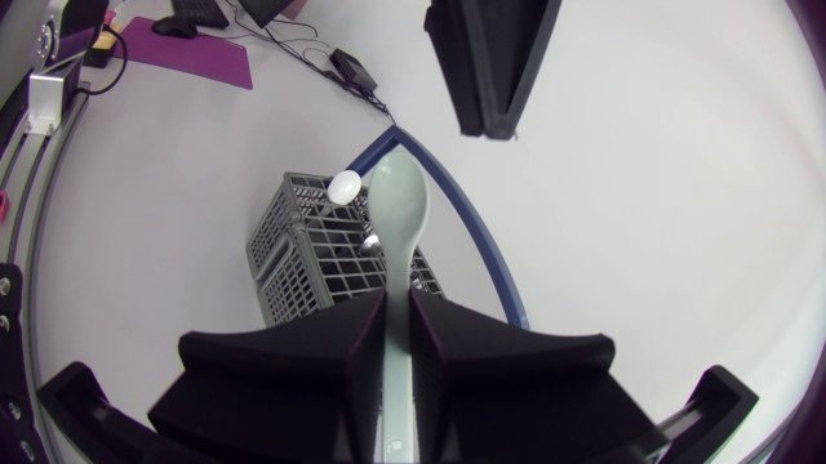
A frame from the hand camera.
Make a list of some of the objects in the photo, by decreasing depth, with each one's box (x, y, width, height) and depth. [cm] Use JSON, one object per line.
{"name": "black power adapter", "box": [330, 49, 47, 45], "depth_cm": 94.4}
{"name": "white spoon", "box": [327, 170, 34, 35], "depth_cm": 26.8}
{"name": "gray plastic cutlery basket", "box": [247, 173, 197, 153], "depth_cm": 22.0}

